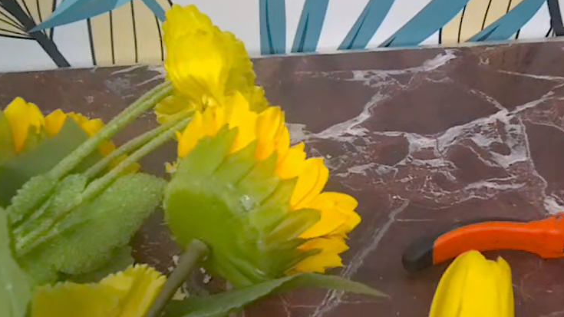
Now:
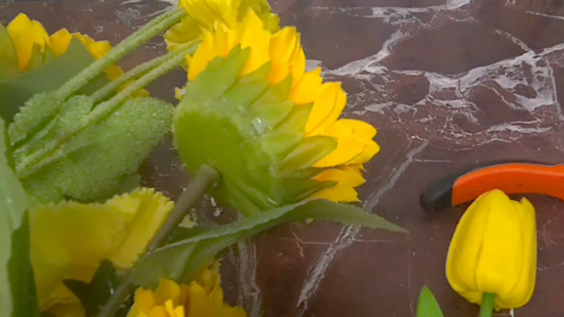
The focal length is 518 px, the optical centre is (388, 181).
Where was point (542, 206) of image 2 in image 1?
[518, 261]
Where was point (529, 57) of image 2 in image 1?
[502, 115]
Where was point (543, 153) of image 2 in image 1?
[518, 208]
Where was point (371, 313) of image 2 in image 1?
out of view
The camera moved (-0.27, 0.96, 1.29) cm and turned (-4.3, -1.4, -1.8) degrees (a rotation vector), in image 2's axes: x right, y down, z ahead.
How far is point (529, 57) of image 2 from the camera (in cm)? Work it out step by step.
In image 1: (502, 115)
Lens distortion: small, but non-square pixels can throw off triangulation
Estimated depth ≈ 34.6 cm
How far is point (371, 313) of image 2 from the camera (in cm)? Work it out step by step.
In image 1: out of view, so can't triangulate
Estimated depth ≈ 22.1 cm
